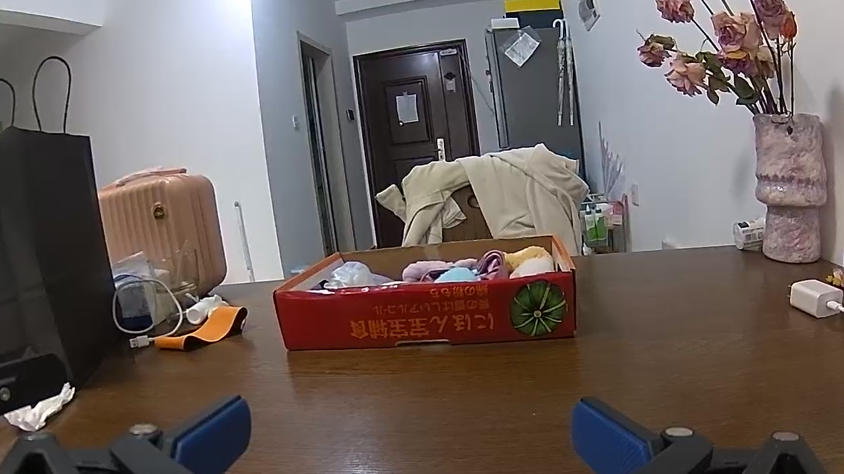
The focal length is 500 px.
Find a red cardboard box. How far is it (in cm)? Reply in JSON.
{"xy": [468, 313], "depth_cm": 49.7}
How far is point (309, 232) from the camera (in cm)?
366.6
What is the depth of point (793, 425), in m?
0.263
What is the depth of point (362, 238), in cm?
493.6
